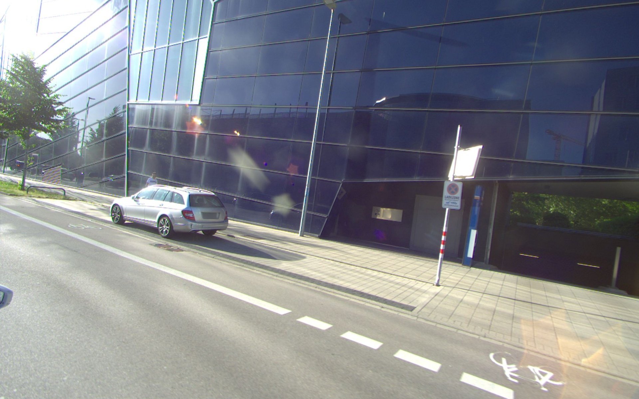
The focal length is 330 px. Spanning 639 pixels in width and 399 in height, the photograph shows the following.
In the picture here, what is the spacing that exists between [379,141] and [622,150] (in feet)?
21.4

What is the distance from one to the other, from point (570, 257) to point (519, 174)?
18.3m

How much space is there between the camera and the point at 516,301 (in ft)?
22.3

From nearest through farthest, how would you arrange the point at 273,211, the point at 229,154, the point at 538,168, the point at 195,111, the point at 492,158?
the point at 538,168 < the point at 492,158 < the point at 273,211 < the point at 229,154 < the point at 195,111

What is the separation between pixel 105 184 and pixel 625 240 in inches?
1287

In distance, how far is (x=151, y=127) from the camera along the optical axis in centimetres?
1925

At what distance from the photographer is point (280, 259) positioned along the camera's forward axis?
8391 millimetres

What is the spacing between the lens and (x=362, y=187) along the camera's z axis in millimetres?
14039

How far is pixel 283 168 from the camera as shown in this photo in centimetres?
1390

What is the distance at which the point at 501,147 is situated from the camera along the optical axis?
9.64 meters

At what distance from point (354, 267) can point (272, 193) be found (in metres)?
6.83

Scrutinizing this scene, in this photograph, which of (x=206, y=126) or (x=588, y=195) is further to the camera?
(x=588, y=195)

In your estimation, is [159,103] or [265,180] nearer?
[265,180]

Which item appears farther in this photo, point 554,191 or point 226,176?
point 554,191

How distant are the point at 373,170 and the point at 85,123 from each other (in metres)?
22.6

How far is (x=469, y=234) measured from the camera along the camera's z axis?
33.6ft

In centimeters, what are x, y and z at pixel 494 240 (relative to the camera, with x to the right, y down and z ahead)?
(757, 135, 1434)

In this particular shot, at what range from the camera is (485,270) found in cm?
990

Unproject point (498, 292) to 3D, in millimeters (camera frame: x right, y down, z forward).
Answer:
(3995, 1819, 7401)

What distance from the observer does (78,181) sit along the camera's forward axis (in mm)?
23756

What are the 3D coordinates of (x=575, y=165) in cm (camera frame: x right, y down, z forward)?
(672, -109, 866)

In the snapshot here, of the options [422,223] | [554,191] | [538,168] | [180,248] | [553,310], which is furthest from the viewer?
[554,191]

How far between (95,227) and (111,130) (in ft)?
49.9
